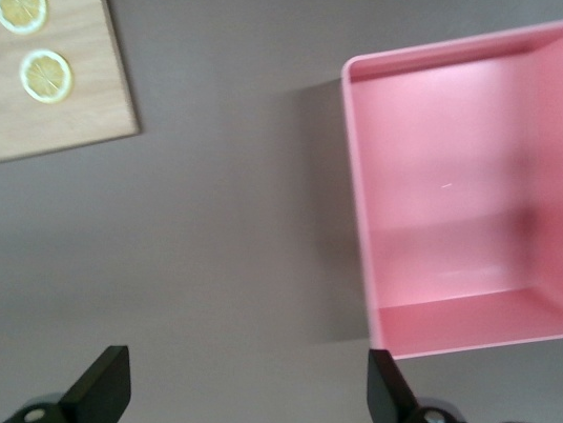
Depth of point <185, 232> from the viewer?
About 522 millimeters

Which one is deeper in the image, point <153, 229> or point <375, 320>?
Point <153, 229>

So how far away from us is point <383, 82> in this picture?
About 473 millimeters

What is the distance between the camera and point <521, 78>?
About 469 millimeters

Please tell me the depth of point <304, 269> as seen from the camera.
About 531 millimeters

